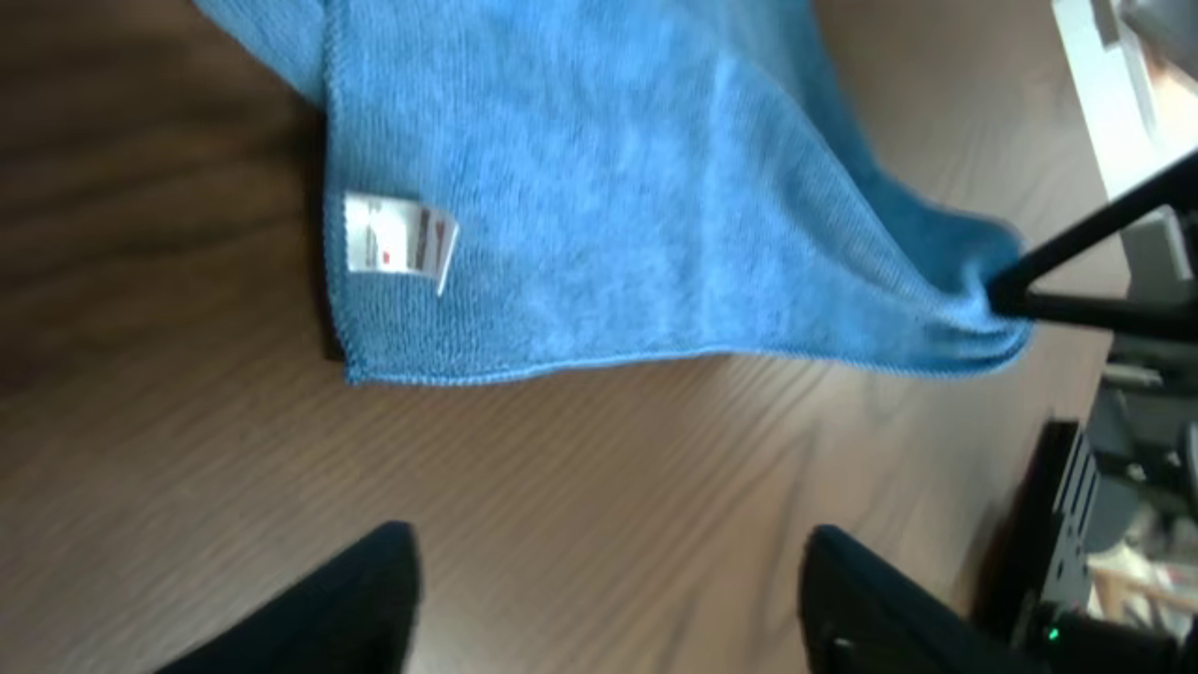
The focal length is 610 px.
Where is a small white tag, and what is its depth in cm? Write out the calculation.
Pixel: (401, 234)
Opposite edges: (345, 225), (451, 255)
Size in pixels = √((451 − 345)² + (255 − 225)²) = 110 px
True size ≈ 2.9 cm
Distance from the camera = focal length × true size ÷ size in pixels = 610 × 2.9 ÷ 110 = 16.1 cm
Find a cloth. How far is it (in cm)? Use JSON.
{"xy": [626, 133], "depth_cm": 23.0}
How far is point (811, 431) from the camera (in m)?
0.295
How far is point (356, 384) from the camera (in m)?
0.168
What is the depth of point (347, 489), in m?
0.165
